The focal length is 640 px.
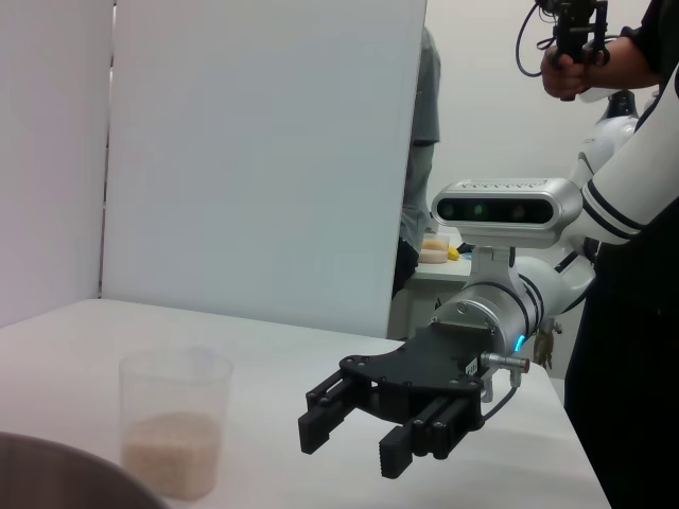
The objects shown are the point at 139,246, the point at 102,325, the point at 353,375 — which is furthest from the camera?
the point at 139,246

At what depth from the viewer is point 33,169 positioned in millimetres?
717

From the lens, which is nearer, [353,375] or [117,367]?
[353,375]

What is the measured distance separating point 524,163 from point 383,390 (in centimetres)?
195.9

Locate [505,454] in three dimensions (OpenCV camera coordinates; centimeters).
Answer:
(13.5, 15.4, 50.9)

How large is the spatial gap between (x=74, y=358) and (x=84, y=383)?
0.228 feet

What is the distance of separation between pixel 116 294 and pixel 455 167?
154.2 centimetres

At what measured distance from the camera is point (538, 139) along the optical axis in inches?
84.59

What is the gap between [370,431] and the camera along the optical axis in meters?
0.53

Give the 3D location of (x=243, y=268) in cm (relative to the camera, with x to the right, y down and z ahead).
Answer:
(-11.6, 1.5, 84.3)

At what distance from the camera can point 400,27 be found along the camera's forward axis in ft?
2.51

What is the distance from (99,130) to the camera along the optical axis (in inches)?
32.84

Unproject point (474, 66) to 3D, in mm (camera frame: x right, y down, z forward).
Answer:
(469, -631, 2145)

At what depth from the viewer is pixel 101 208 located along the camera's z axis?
865 mm

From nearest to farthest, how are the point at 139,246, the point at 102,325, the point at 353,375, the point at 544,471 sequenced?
the point at 353,375, the point at 544,471, the point at 102,325, the point at 139,246

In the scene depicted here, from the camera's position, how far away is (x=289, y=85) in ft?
2.62

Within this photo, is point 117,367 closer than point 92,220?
Yes

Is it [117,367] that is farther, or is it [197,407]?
[117,367]

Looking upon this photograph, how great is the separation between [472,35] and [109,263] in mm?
1642

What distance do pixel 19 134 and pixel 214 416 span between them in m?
0.46

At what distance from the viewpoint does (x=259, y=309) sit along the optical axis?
84.6cm

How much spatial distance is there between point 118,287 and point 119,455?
468 mm

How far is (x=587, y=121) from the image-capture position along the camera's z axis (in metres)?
2.13
